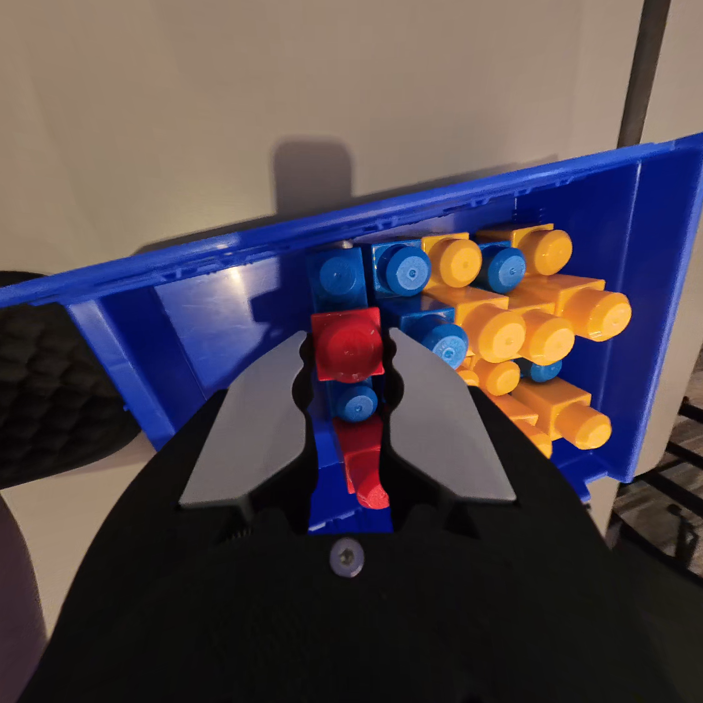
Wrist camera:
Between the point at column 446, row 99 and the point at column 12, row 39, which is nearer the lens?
point at column 12, row 39
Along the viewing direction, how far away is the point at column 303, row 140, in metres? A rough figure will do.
0.18
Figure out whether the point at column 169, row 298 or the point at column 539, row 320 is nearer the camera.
point at column 539, row 320
